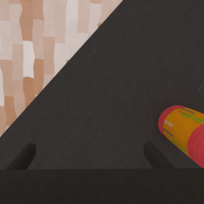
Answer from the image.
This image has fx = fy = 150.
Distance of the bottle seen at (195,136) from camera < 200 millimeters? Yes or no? yes
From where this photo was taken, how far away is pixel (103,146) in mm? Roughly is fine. 233 millimeters
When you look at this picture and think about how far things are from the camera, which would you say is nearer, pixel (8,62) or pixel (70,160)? pixel (8,62)
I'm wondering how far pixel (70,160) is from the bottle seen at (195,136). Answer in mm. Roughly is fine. 174 millimeters
